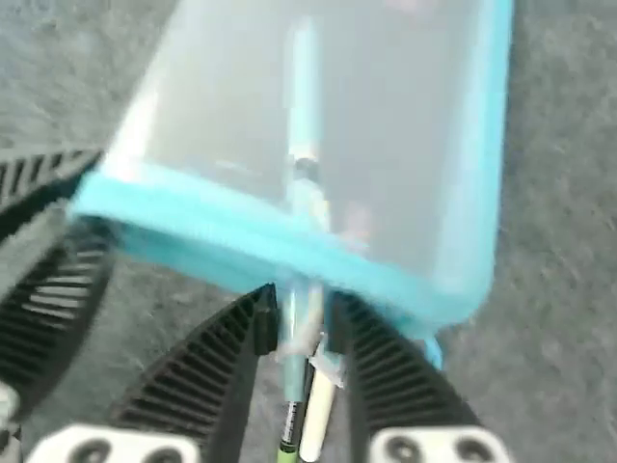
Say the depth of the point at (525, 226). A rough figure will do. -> It's 26 cm away.
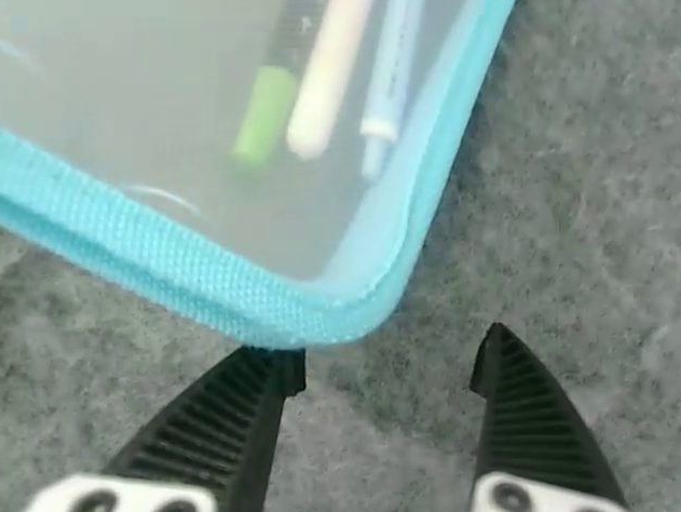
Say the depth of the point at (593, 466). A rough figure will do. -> It's 8 cm away.
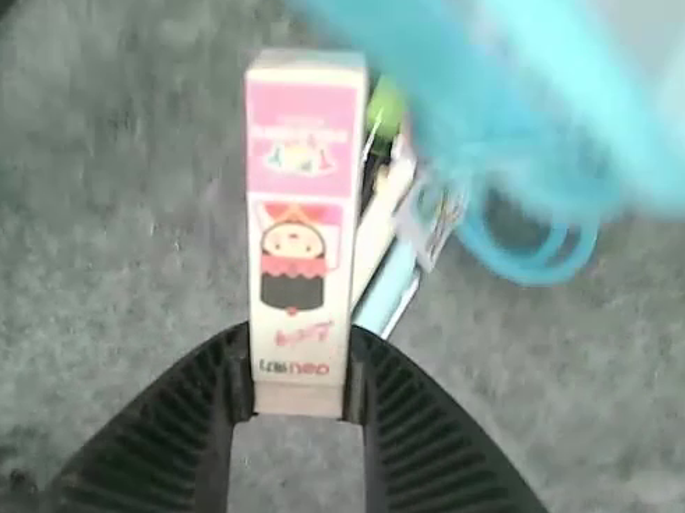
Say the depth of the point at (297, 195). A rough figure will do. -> It's 11 cm away.
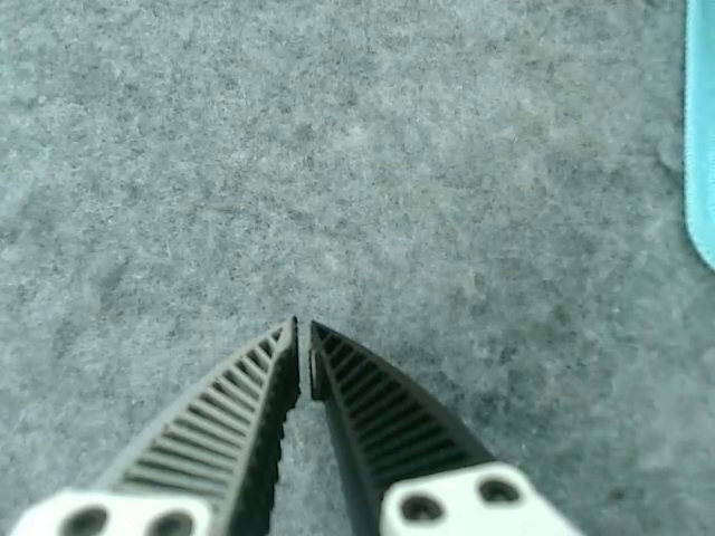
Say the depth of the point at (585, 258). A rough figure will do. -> It's 17 cm away.
